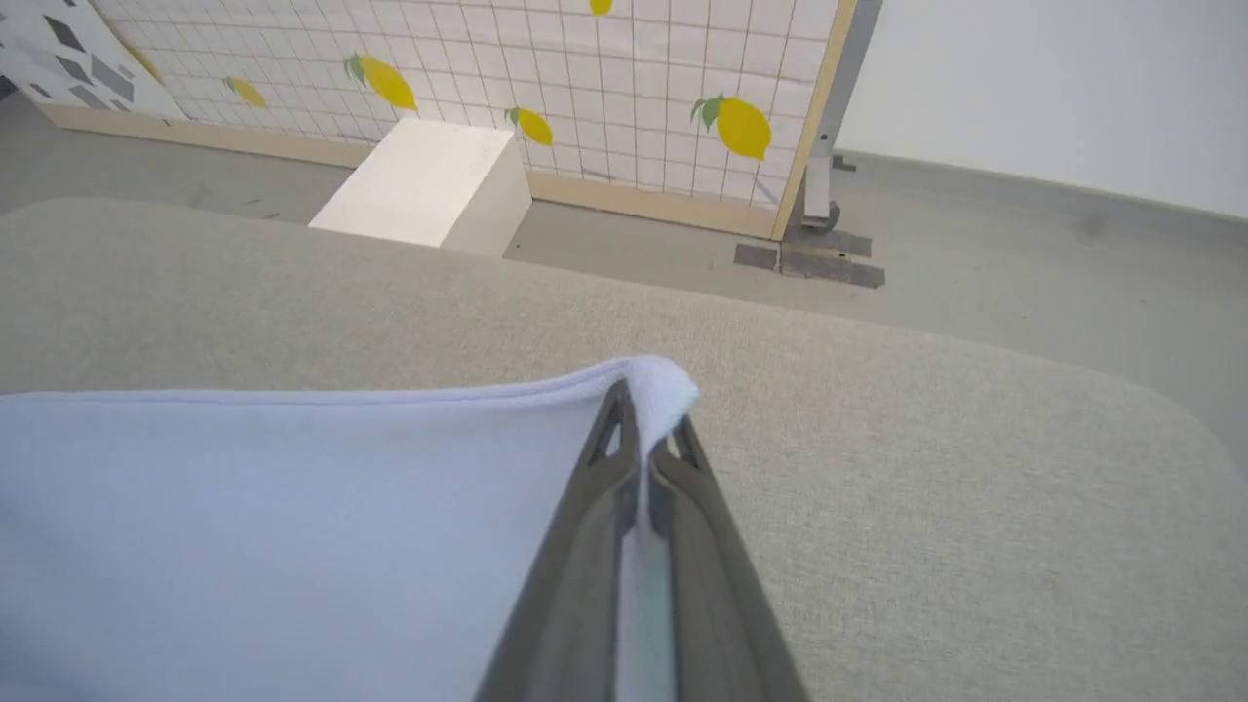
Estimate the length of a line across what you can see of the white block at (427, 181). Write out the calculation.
Physical span ~ 29.1 cm
Edges: (355, 170), (531, 198)
Span in pixels = sqrt((531 - 355)**2 + (198 - 170)**2) = 178 px
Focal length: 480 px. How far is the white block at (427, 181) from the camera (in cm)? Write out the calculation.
Distance = focal length * physical span / span in pixels = 480 * 29.1 / 178 = 78.5 cm
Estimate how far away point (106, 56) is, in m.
0.897
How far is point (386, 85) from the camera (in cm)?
79.5
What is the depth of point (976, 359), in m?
0.316
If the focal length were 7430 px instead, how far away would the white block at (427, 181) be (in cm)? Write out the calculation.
Distance = focal length * physical span / span in pixels = 7430 * 29.1 / 178 = 1214.7 cm
